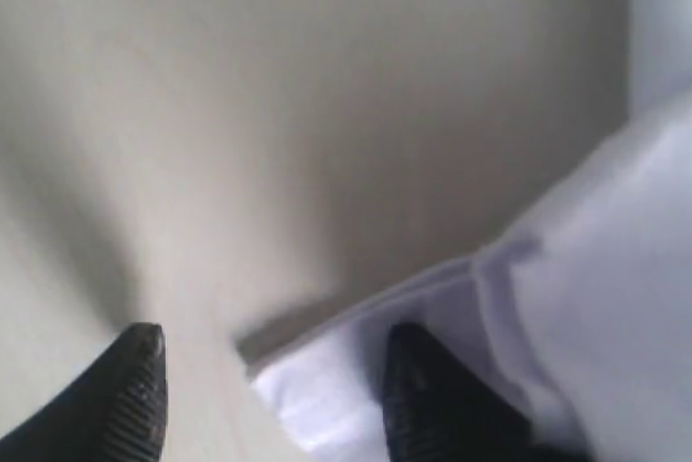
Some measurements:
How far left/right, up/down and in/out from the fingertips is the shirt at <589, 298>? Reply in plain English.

2.2 in to the right, 0.6 in up and 0.1 in back in the hand's frame.

